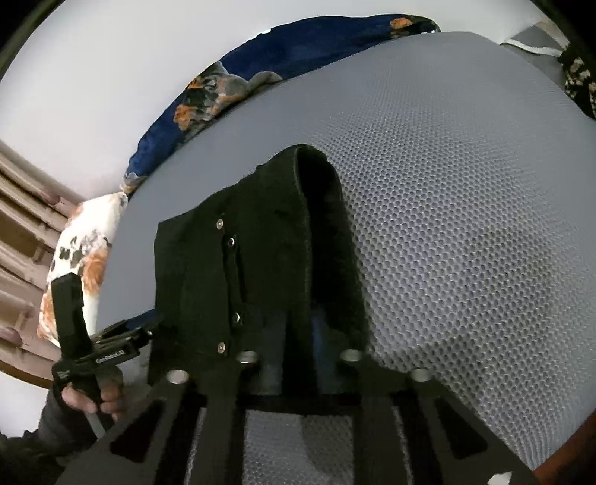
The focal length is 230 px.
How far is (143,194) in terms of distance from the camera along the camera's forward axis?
0.569 meters

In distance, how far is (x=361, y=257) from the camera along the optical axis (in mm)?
173

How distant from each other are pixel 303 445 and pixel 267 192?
7.71 inches

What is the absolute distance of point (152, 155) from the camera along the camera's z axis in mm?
531

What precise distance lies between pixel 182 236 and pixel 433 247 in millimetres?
243

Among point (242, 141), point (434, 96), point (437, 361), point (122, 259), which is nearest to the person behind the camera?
point (437, 361)

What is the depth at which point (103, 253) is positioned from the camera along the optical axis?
568mm

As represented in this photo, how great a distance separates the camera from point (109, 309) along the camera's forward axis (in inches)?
17.03

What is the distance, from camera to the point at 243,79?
37.1cm

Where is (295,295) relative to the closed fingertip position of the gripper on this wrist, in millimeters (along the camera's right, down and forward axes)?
(-2, -12, 4)

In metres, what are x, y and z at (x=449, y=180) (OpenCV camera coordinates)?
(0.128, -0.061, 0.154)

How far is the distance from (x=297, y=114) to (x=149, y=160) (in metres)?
0.509

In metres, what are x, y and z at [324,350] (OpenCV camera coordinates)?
(0.011, 0.038, 0.085)

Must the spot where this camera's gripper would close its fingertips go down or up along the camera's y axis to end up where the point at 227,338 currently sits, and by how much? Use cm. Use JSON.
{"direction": "down", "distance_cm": 2.9}

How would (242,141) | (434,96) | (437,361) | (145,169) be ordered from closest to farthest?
(437,361) → (434,96) → (242,141) → (145,169)

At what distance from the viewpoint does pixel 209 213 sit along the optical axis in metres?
0.205

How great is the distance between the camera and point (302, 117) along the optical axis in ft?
0.952

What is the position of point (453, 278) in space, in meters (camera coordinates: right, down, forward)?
(0.108, 0.017, 0.131)

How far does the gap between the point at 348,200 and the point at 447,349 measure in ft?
0.478

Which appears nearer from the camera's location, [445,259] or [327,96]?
[445,259]

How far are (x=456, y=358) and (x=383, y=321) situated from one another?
6.0 centimetres

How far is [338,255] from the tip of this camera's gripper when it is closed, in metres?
0.057

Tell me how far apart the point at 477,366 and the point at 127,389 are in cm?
47.3

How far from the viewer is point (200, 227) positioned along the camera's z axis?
21.3cm

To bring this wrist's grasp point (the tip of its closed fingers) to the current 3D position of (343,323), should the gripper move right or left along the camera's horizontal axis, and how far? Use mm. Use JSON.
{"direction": "right", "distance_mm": 30}

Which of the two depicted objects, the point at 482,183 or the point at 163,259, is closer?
the point at 482,183

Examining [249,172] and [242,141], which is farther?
[242,141]
